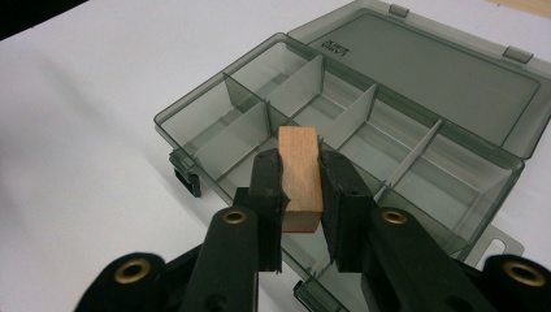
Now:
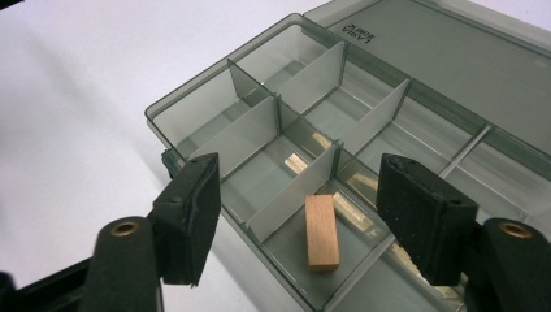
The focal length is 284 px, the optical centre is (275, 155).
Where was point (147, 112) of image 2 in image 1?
[156, 119]
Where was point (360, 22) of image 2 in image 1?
[337, 39]
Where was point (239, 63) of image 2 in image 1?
[233, 75]
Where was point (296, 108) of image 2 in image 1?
[285, 112]
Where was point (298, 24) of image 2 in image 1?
[283, 41]
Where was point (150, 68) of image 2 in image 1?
[152, 83]
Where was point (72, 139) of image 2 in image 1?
[84, 148]
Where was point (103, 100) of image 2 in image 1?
[111, 113]
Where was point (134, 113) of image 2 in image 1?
[140, 123]
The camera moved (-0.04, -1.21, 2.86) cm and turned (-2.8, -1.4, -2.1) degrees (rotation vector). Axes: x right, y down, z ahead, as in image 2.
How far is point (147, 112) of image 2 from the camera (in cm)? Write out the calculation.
In image 1: (156, 119)
Lens distortion: small
Without the rotation = (156, 119) rotated by (2.8, 1.4, 2.1) degrees = (165, 101)
Parallax in x = 165 − 147 = 18 px
Pixels from centre = 165 − 275 = -110 px
Depth = (focal length × move right − pixels from centre × move ahead) / parallax = (284 × (-0.04) − (-110) × 2.86) / 18 = (-11.36 − (-314.6)) / 18 = 303.24 / 18 = 16.8 cm
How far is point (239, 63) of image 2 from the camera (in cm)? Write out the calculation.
In image 1: (233, 75)
Lens distortion: small
Without the rotation = (233, 75) rotated by (2.8, 1.4, 2.1) degrees = (243, 59)
Parallax in x = 243 − 239 = 4 px, too small to triangulate
Depth by eye ≈ 19.8 cm
